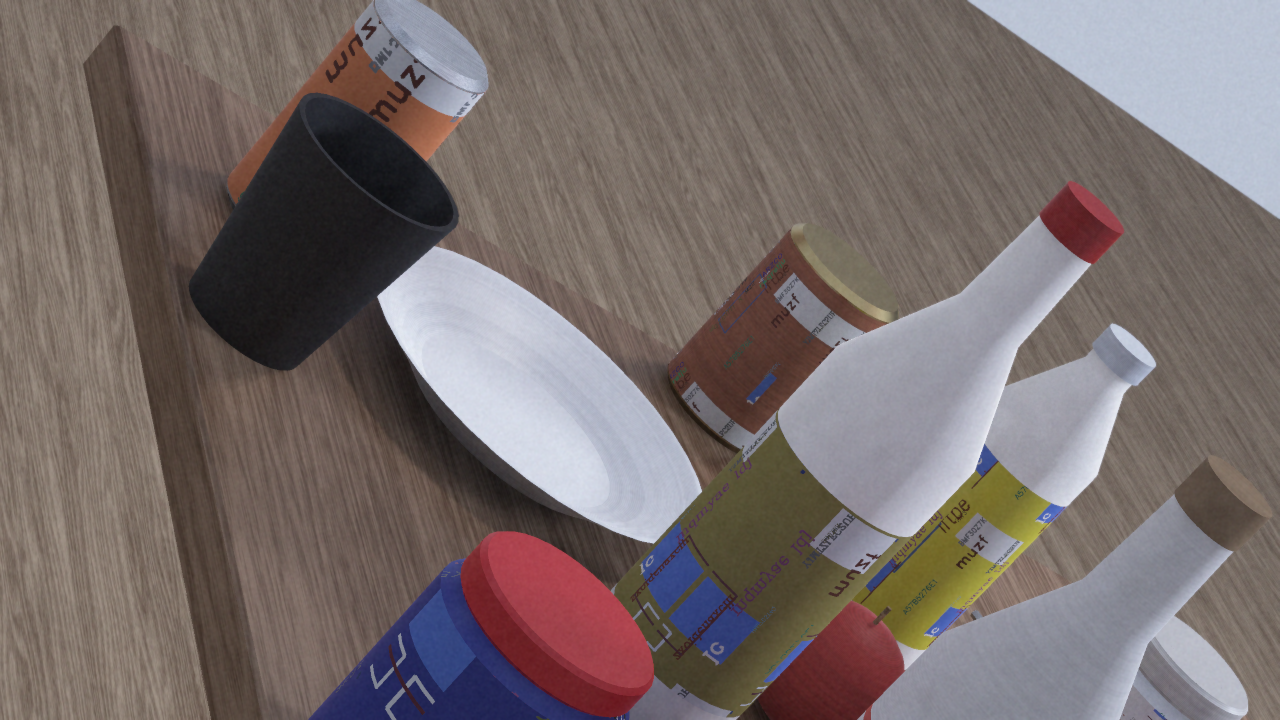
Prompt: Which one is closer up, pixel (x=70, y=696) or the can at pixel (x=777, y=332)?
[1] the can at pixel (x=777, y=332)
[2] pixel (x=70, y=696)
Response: [1] the can at pixel (x=777, y=332)

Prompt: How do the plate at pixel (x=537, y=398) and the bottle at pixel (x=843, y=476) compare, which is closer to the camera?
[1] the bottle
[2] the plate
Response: [1] the bottle

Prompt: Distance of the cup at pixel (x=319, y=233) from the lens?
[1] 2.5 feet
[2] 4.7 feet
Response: [2] 4.7 feet

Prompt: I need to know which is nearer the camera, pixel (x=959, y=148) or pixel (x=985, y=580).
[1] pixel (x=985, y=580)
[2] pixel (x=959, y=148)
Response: [1] pixel (x=985, y=580)

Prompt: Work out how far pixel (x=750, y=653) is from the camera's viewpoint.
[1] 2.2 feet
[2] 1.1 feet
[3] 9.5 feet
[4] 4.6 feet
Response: [4] 4.6 feet

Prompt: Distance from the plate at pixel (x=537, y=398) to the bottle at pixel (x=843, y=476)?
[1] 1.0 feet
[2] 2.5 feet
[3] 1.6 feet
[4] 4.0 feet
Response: [1] 1.0 feet

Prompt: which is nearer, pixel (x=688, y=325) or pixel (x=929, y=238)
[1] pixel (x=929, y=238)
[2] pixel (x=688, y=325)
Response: [2] pixel (x=688, y=325)

